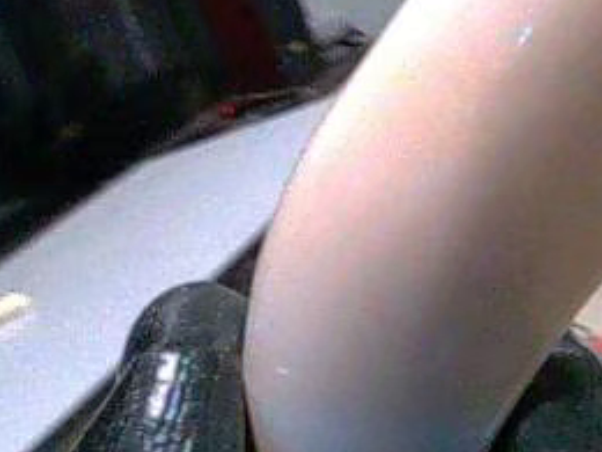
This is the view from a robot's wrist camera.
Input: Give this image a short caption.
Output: Pale curved object near dark gripper fingers
Input: Depth to the pale curved handle at x=575, y=105, please. In millimeters, please.
Output: Looks like 57 mm.
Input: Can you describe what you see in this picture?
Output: A large, smooth, pale pinkish curved object fills the right side of this blurry close-up, with dark textured gripper fingers at the bottom edge and a whitish surface and dark clutter behind.
Input: I'd like the distance from the camera to the point at x=112, y=418. In millimeters, please.
Output: Maybe 65 mm.
